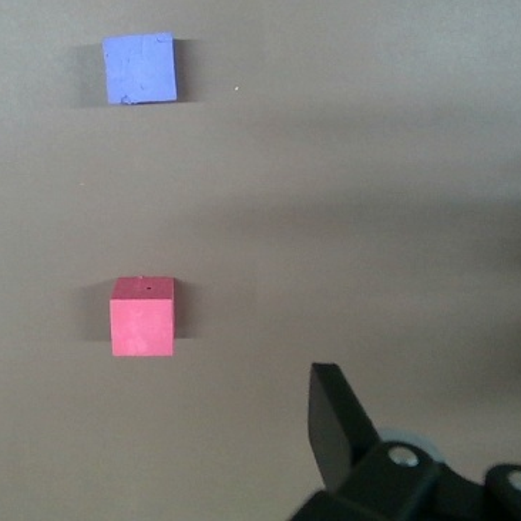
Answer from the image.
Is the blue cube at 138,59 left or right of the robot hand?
left
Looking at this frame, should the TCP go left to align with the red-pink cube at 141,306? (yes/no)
yes
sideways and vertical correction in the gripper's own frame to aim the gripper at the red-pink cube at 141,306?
3.0 centimeters left, 8.6 centimeters down
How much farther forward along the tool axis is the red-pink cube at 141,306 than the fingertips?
~36.0 centimeters
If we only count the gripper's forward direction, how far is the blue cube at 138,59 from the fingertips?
~33.5 centimeters
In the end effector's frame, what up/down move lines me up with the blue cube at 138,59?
14.5 centimeters up
